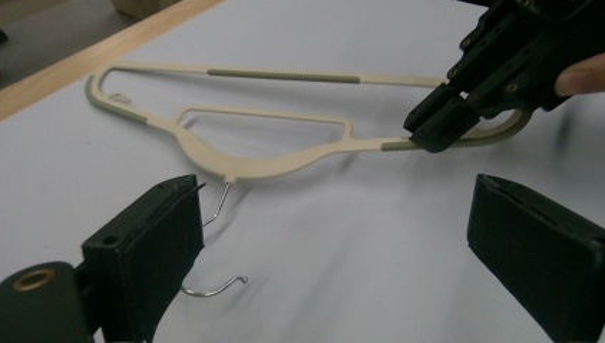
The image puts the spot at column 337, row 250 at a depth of 20.5 centimeters.
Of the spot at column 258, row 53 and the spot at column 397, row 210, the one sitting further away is the spot at column 258, row 53.
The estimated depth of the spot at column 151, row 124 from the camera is 27.7 centimeters.
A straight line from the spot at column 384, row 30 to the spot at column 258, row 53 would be 15.7 centimeters long.
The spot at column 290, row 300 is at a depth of 18.6 centimeters.
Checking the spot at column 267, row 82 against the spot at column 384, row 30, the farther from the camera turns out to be the spot at column 384, row 30.
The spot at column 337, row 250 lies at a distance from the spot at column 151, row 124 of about 19.9 centimeters.
